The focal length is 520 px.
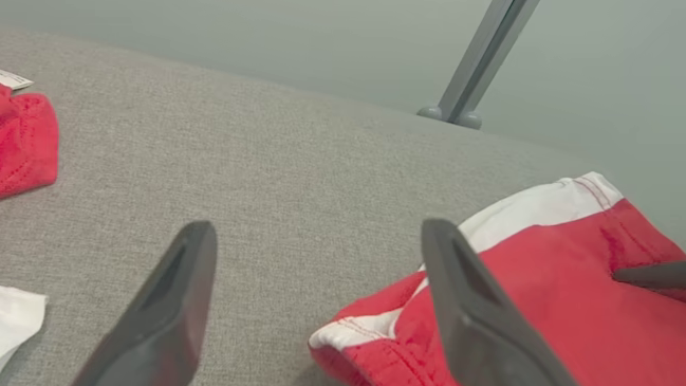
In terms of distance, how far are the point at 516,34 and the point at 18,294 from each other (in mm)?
714

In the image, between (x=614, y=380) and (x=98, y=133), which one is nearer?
(x=614, y=380)

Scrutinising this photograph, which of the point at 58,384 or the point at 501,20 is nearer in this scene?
the point at 58,384

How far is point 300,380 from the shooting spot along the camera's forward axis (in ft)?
0.750

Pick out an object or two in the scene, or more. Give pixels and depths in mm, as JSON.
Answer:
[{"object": "garment", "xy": [637, 344], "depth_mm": 293}]

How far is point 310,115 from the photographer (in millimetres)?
414

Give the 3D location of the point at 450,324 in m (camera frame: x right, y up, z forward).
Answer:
(0.017, -0.021, 0.084)

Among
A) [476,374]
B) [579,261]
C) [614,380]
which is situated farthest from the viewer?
[579,261]

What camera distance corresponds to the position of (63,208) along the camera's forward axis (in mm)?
257

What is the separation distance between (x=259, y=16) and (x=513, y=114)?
42.9 cm

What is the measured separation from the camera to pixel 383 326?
0.208 m

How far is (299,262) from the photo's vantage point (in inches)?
10.96

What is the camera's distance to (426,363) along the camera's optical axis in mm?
186

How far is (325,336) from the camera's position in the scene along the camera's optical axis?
0.195m

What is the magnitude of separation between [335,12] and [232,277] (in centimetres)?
51.8

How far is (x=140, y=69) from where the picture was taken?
396 mm

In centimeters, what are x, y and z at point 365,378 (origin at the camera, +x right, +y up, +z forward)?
(0.8, -6.6, 18.4)

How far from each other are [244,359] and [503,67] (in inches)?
26.66
